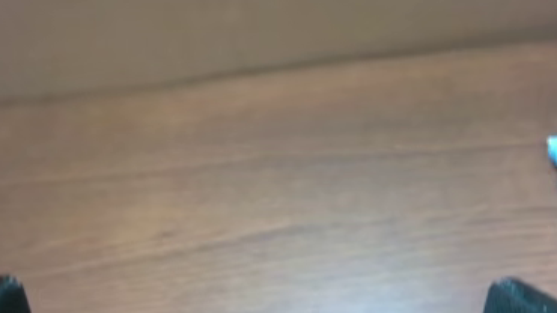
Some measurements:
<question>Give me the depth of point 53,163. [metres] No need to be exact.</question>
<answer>The depth is 0.69 metres.</answer>
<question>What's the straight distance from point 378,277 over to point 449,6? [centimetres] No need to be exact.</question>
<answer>Just about 36 centimetres.</answer>
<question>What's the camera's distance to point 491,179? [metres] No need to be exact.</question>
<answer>Around 0.57 metres.</answer>
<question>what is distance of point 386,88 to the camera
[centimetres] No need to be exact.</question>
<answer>Close to 67 centimetres.</answer>
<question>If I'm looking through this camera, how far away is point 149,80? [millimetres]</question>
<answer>Looks like 740 millimetres.</answer>
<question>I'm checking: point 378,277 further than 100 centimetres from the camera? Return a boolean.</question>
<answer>false</answer>
